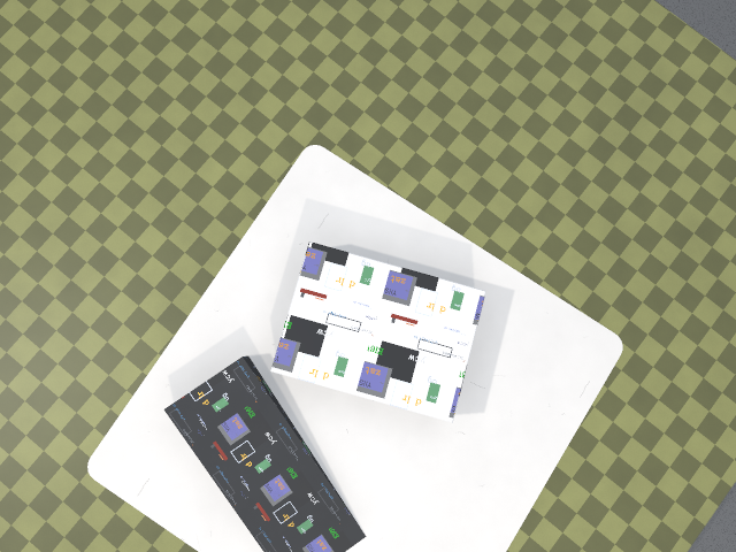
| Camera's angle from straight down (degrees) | 7° |
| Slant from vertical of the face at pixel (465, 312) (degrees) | 90° |
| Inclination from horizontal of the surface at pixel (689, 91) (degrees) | 0° |
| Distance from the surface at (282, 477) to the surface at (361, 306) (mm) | 147 mm |
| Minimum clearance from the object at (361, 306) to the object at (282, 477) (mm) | 14 mm |
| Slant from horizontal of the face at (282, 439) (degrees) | 8° |
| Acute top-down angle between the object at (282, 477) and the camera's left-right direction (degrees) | 56° |
